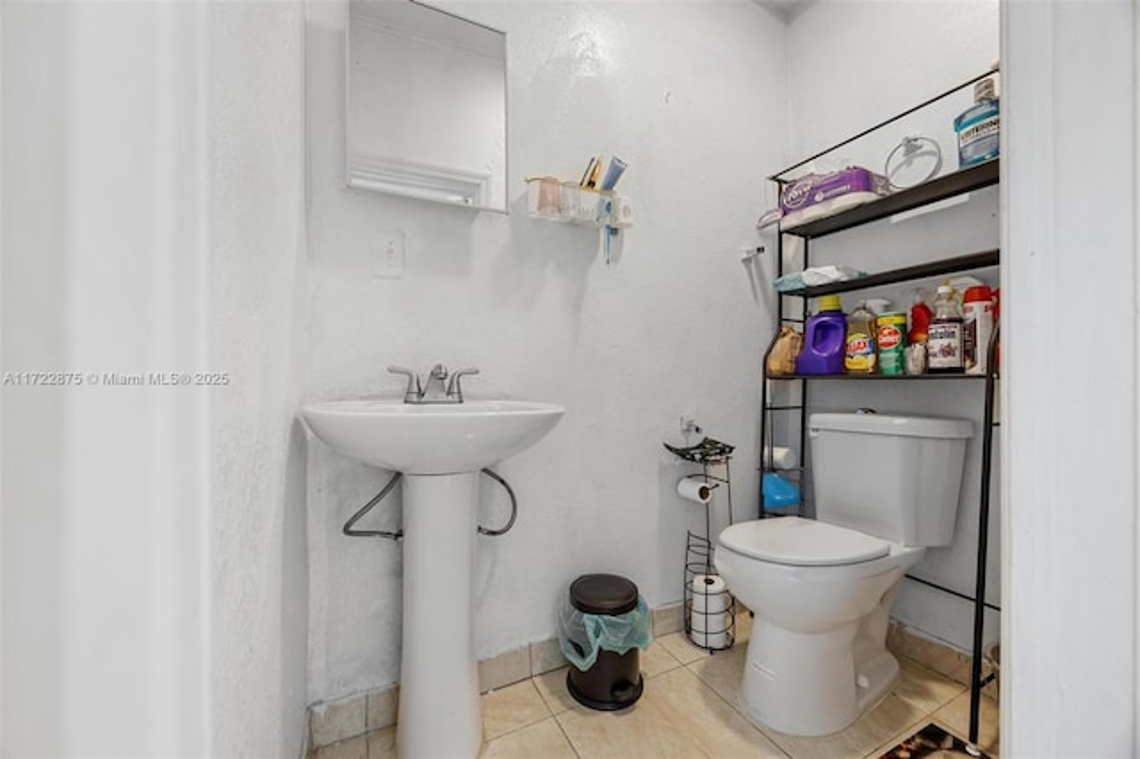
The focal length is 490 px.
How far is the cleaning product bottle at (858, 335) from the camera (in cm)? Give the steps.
Endpoints: (862, 304), (859, 374)
True size ≈ 21.8 cm
Apparent size = √((862 - 859)² + (374 - 304)²) = 70 px
Depth = focal length × true size / apparent size = 490 × 21.8 / 70 = 152.6 cm
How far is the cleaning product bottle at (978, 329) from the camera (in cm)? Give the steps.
Endpoints: (978, 284), (978, 374)
True size ≈ 23.0 cm
Apparent size = 374 - 284 = 90 px
Depth = focal length × true size / apparent size = 490 × 23.0 / 90 = 125.2 cm
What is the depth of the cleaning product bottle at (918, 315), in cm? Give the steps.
Endpoints: (921, 293), (910, 344)
True size ≈ 15.0 cm
Apparent size = √((921 - 910)² + (344 - 293)²) = 52 px
Depth = focal length × true size / apparent size = 490 × 15.0 / 52 = 141.3 cm
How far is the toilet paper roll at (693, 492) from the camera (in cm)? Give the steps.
Endpoints: (676, 490), (713, 490)
True size ≈ 11.6 cm
Apparent size = 713 - 676 = 37 px
Depth = focal length × true size / apparent size = 490 × 11.6 / 37 = 153.6 cm
